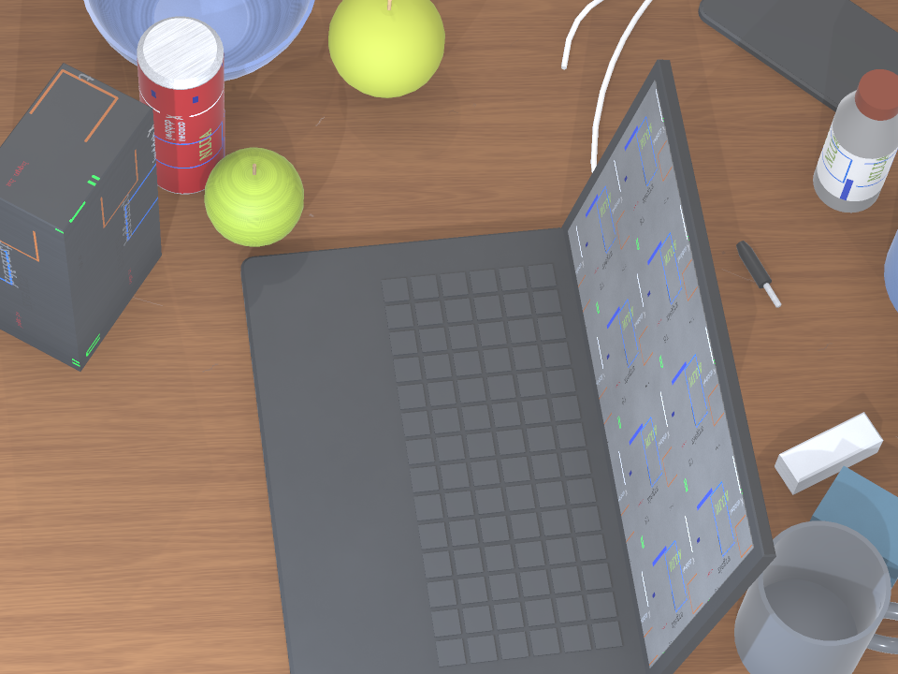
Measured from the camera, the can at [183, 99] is 1.66 m away.
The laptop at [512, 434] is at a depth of 1.68 m.
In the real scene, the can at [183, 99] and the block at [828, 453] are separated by 0.45 m, point to point.
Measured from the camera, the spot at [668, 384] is 1.58 m away.
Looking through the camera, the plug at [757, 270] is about 1.75 m away.
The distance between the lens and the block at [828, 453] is 1.68 m.
